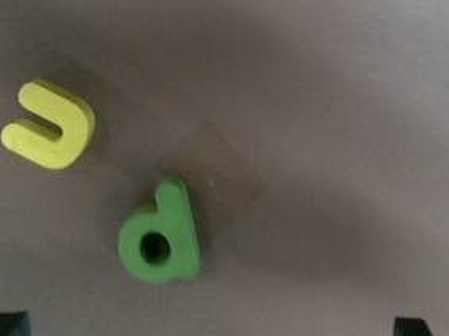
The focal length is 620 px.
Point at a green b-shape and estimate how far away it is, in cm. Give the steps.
Pixel: (161, 251)
Endpoints: (119, 240), (194, 224)
Span in pixels = √((194 - 119)² + (240 - 224)²) = 77 px
Physical span ≈ 2.5 cm
Depth = focal length × physical span / span in pixels = 620 × 2.5 / 77 = 20.1 cm
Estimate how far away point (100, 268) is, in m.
0.206
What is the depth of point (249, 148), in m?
0.194
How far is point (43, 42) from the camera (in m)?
0.189
